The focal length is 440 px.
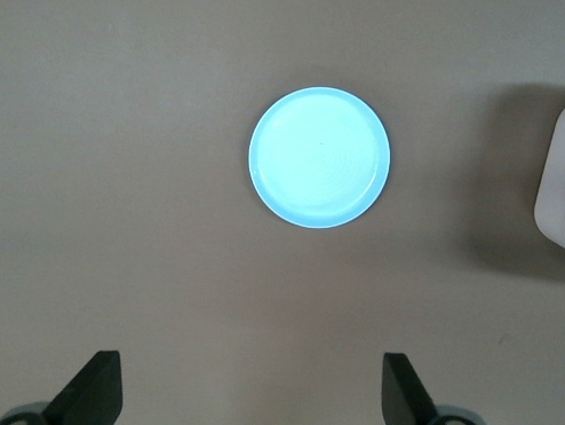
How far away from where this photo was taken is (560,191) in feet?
1.691

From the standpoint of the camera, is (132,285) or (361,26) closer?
(361,26)

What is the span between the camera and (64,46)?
1.943 feet

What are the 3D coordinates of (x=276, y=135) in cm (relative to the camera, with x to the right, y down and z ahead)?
(-0.9, -10.3, 59.3)

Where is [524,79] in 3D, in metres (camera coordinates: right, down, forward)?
(0.313, -0.172, 0.570)

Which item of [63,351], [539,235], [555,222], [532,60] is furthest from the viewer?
[63,351]

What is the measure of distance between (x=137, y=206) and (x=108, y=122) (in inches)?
4.87

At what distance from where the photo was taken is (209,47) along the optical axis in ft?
1.913

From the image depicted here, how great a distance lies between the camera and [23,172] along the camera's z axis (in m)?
0.629

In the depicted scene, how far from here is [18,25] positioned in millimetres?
590

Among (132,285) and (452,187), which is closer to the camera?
(452,187)

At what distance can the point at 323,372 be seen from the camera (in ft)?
2.179

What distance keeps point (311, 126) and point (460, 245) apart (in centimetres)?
26.4

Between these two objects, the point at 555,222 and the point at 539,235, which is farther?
the point at 539,235

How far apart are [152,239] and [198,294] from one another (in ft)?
0.341

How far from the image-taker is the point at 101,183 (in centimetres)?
62.6

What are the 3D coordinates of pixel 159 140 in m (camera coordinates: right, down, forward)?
(-0.170, -0.100, 0.610)

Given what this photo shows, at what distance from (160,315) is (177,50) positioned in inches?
14.88

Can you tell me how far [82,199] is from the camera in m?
0.632

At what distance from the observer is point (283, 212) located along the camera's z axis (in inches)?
23.95

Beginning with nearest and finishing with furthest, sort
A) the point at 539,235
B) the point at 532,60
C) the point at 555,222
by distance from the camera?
the point at 555,222 < the point at 532,60 < the point at 539,235

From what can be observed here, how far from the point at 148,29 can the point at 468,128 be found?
445 mm

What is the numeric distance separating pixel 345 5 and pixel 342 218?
0.905ft
